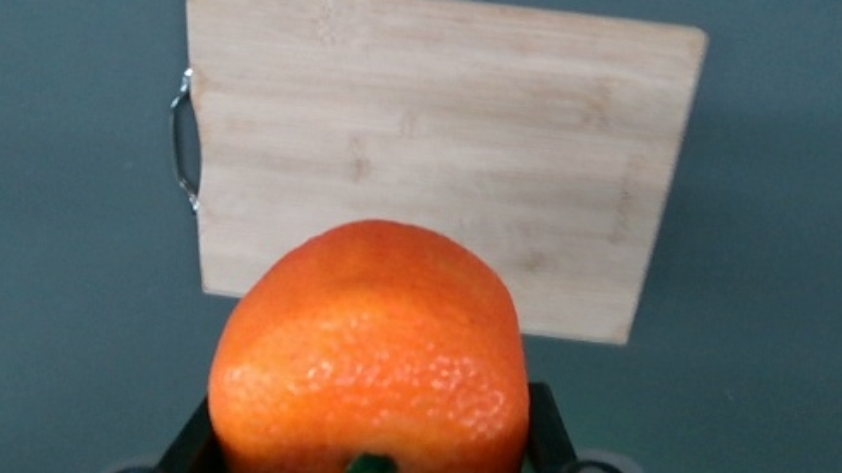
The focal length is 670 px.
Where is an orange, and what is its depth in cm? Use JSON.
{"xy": [371, 389], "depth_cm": 11.7}
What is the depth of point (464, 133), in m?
0.45
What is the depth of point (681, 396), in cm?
53.7
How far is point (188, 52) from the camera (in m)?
0.45
